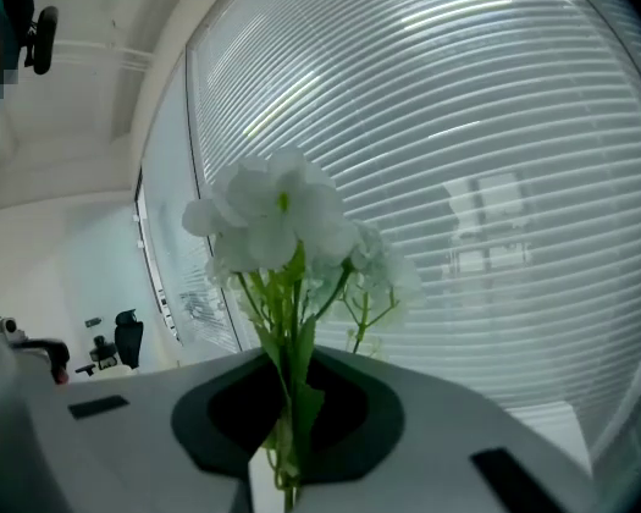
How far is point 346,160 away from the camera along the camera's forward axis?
0.278 m

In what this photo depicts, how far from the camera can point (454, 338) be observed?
239 mm

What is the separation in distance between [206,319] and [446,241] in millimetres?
915

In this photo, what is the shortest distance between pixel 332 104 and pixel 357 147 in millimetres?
94

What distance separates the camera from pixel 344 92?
245mm

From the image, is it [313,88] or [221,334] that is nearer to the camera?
[313,88]

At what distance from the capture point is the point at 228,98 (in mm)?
398

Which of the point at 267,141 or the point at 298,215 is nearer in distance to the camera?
the point at 298,215

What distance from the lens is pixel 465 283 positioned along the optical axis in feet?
0.727

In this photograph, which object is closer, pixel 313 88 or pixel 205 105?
pixel 313 88

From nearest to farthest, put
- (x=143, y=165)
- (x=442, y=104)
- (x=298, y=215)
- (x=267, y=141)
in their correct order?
(x=298, y=215) < (x=442, y=104) < (x=267, y=141) < (x=143, y=165)

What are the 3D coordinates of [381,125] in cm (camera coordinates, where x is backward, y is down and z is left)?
(-23.4, -19.3, -9.3)

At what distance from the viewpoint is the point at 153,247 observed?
1.151 metres

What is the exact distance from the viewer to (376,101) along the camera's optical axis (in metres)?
0.226

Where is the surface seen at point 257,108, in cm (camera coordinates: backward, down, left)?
(-35.3, -35.5, 14.5)

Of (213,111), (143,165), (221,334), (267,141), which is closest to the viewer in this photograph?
(267,141)

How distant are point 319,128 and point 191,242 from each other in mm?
684

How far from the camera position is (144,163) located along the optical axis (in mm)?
1036

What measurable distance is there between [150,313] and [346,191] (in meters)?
2.557

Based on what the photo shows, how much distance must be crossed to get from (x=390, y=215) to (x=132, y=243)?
8.676 feet

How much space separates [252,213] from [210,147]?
2.030 ft

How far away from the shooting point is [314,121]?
0.289m

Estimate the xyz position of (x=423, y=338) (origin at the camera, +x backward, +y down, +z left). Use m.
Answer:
(-0.268, 0.133, -0.167)
